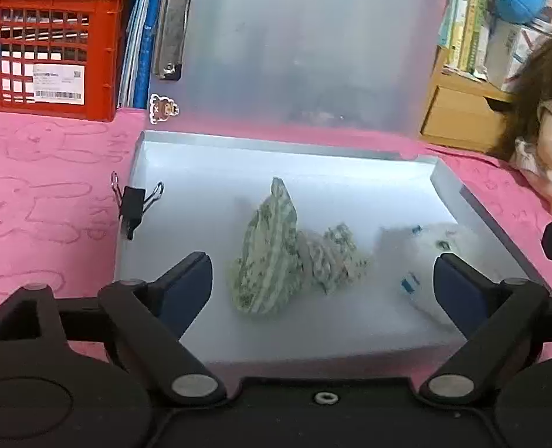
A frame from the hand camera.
In this image, the depth of point (221, 202) is roughly 35.0 centimeters.
From the viewpoint of this photo, point (399, 247) is 34.9 centimeters away.
Measured in 3D, the distance from point (221, 202) to point (153, 377) is 28.6 centimeters.
Point (303, 207) and point (500, 329) are 29.3 centimeters apart.
The distance between the lens and point (500, 329) is 7.5 centimeters.
